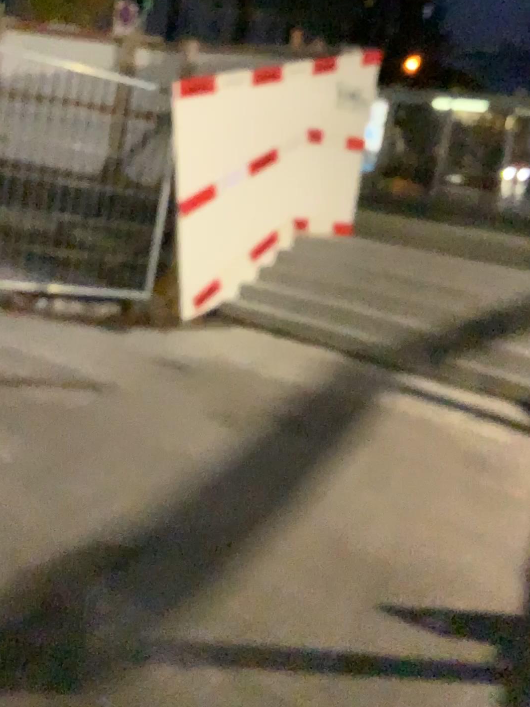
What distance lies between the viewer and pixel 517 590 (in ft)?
10.5

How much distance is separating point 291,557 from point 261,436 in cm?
135

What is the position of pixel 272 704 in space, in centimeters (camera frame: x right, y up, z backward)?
(2, -94, -227)

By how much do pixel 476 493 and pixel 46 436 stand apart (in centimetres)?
213

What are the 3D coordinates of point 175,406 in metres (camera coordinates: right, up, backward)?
(-0.52, -0.30, -4.67)

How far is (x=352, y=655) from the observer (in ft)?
8.45

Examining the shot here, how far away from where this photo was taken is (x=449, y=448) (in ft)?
15.9

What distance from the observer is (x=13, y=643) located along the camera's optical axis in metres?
2.37

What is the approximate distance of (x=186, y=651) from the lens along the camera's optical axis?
2446mm

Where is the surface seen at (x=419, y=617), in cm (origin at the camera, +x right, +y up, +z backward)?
(52, -90, -286)

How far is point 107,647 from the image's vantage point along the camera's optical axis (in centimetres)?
241

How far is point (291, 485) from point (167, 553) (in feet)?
3.15

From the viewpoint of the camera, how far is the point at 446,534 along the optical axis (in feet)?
11.8

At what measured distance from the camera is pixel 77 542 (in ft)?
9.68

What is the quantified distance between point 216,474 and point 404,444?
149cm

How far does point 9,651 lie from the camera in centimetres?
233
